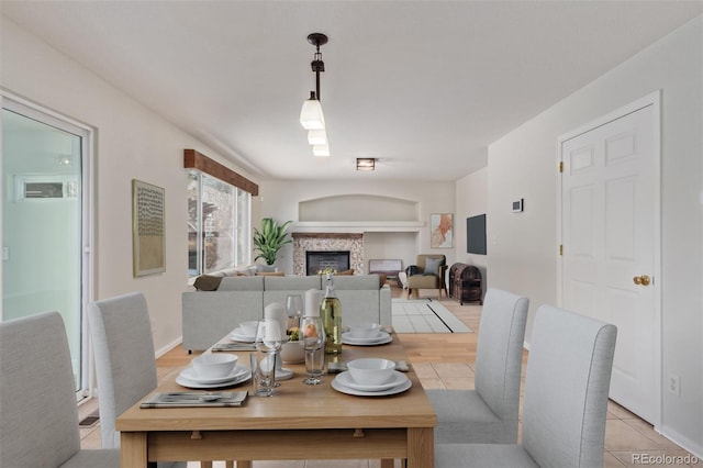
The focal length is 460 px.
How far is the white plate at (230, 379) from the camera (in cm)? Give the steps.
Edges: (176, 378), (250, 375)
True size ≈ 23.2 cm
Apparent size = √((250 - 176)² + (378 - 375)²) = 74 px
Distance = focal length · true size / apparent size = 460 · 23.2 / 74 = 144.2 cm
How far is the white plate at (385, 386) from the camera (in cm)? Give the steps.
Edges: (334, 379), (408, 379)
True size ≈ 21.9 cm
Apparent size = 408 - 334 = 74 px
Distance = focal length · true size / apparent size = 460 · 21.9 / 74 = 136.1 cm
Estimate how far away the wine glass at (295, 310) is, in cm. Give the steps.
Edges: (294, 294), (294, 326)
True size ≈ 12.2 cm
Apparent size = 326 - 294 = 32 px
Distance = focal length · true size / apparent size = 460 · 12.2 / 32 = 175.4 cm
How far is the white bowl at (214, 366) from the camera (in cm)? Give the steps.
Edges: (190, 364), (236, 364)
True size ≈ 14.1 cm
Apparent size = 236 - 190 = 46 px
Distance = focal length · true size / apparent size = 460 · 14.1 / 46 = 141.0 cm
